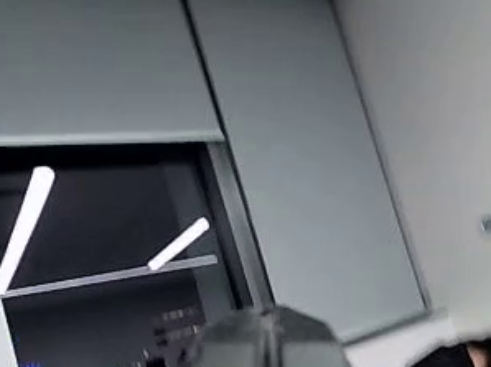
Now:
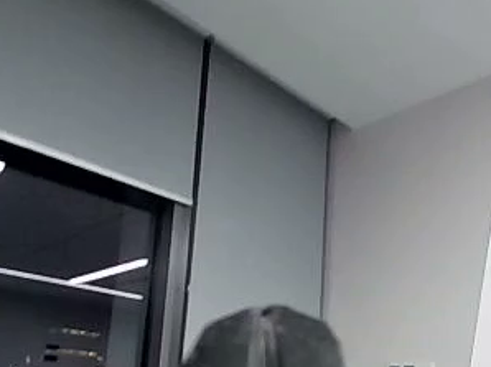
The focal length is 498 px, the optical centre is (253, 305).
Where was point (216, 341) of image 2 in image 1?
on the gripper
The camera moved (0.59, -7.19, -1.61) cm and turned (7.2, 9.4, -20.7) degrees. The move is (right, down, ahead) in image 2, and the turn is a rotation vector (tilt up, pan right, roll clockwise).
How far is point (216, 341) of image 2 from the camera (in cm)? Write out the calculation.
Match in image 1: it moves with the camera, so can't triangulate
Depth: about 7.9 cm
